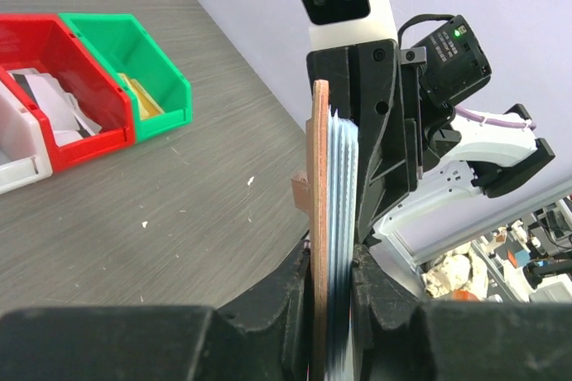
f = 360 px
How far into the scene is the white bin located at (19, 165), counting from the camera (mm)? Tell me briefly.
Around 378 millimetres.
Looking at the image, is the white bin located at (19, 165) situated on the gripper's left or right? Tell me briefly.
left
